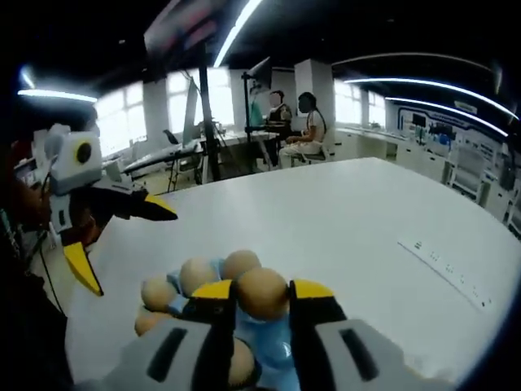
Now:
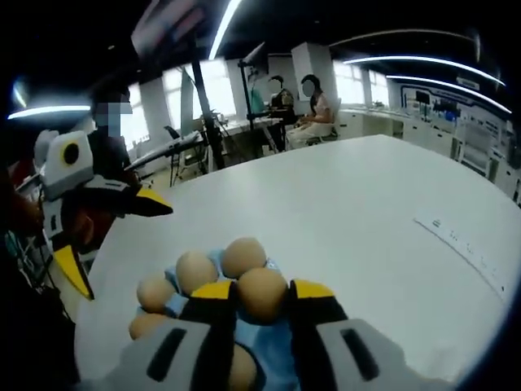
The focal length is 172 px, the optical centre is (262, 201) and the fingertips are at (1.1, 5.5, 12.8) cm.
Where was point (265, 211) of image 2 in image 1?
[261, 225]
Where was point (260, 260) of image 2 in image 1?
[257, 269]
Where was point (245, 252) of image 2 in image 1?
[243, 261]
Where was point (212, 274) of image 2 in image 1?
[212, 278]
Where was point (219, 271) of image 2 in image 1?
[219, 277]
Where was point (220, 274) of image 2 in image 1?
[219, 279]
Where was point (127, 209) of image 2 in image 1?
[133, 212]
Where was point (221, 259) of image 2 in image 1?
[221, 267]
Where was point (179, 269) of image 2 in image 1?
[182, 273]
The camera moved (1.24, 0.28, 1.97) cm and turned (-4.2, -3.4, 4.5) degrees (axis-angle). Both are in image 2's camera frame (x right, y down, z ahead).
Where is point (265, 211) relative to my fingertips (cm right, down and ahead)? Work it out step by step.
In image 1: (261, 225)
Lens distortion: small
Corrected for the turn = (261, 225) rotated by (4.2, 3.4, -4.5) degrees = (273, 212)
Parallax in x = 273 - 265 = 8 px, too small to triangulate
Estimated depth ≈ 27.7 cm
Right of the camera = (x - centre x) × depth / focal length = (265 - 262) × 27.7 / 172 = 0.5 cm
Down from the camera = (y - centre y) × depth / focal length = (211 - 201) × 27.7 / 172 = 1.6 cm
Offset = (right, down, depth) - fingertips = (0.5, 1.6, 27.7) - (1.1, 5.5, 12.8) = (-0.6, -3.9, 14.9) cm
Between the fingers? no
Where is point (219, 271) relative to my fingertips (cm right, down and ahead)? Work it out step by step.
In image 1: (219, 277)
Lens distortion: small
Corrected for the turn = (219, 277) rotated by (4.2, 3.4, -4.5) degrees = (236, 264)
Parallax in x = 236 - 219 = 17 px
Pixels from centre = 236 - 262 = -26 px
Depth = (focal length × move right - pixels from centre × move ahead) / parallax = (172 × 1.24 - (-26) × 1.97) / 17 = (213.28 - (-51.22)) / 17 = 264.5 / 17 = 15.6 cm
Right of the camera ≈ -4.3 cm
Down from the camera ≈ 6.9 cm
Offset = (right, down, depth) - fingertips = (-4.3, 6.9, 15.6) - (1.1, 5.5, 12.8) = (-5.4, 1.4, 2.8) cm
Between the fingers? no
